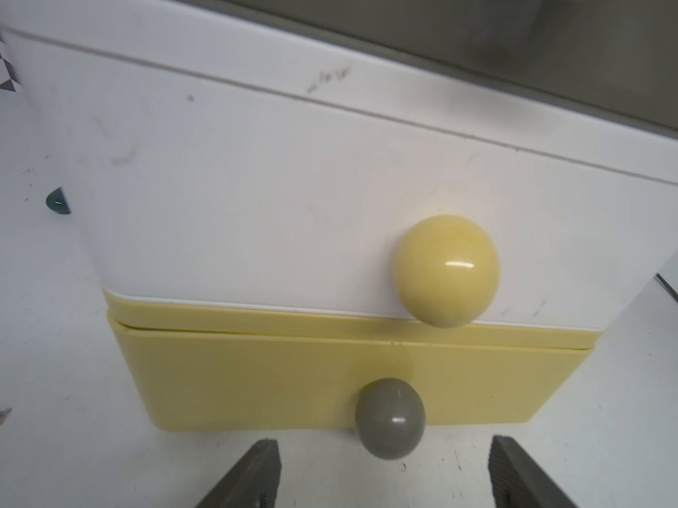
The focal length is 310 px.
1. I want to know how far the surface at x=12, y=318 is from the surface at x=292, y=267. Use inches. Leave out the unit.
7.0
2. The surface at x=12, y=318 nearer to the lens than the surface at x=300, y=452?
No.
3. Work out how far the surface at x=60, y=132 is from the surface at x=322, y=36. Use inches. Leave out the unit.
2.4
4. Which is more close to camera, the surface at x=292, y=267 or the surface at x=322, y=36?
surface at x=322, y=36
